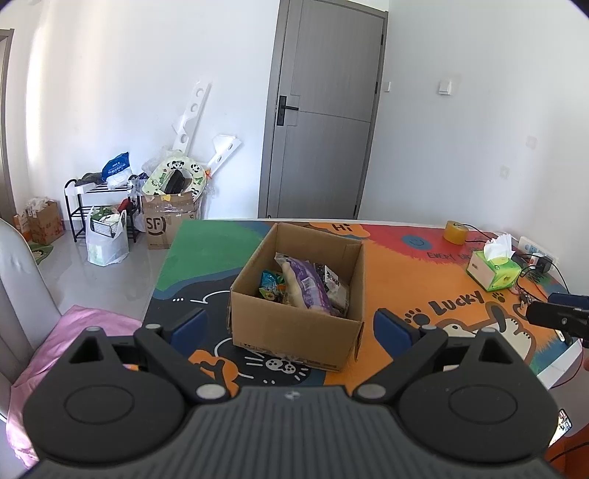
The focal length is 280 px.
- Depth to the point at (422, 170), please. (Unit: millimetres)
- 1453mm
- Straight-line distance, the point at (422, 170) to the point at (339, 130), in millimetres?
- 814mm
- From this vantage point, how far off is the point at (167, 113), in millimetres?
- 1665mm
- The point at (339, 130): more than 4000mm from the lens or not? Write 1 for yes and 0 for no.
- 0
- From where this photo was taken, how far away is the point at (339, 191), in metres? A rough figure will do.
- 2.25m
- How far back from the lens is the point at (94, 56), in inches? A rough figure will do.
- 50in
